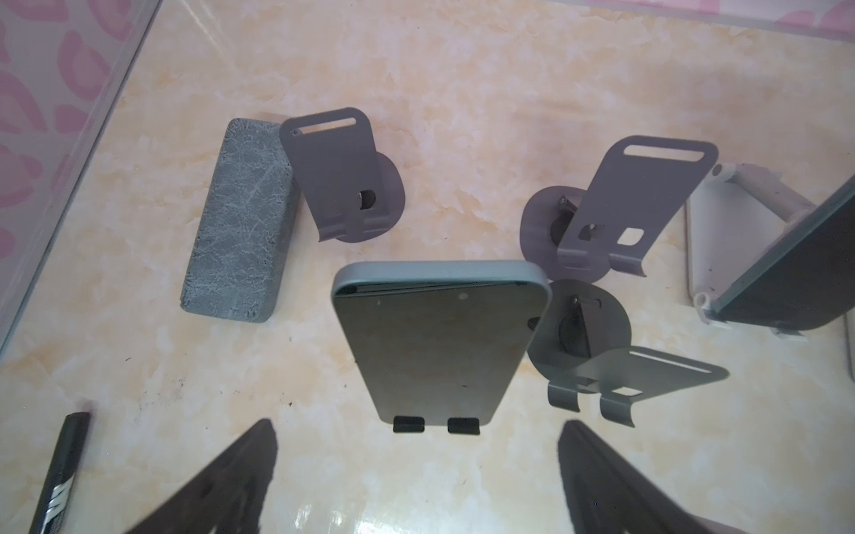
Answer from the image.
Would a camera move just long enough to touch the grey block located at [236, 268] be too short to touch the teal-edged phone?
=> No.
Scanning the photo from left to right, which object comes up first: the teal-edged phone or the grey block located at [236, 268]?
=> The grey block.
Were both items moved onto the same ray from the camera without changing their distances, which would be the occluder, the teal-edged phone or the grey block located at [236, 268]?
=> The teal-edged phone.
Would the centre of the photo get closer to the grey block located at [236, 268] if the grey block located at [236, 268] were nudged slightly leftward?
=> No.
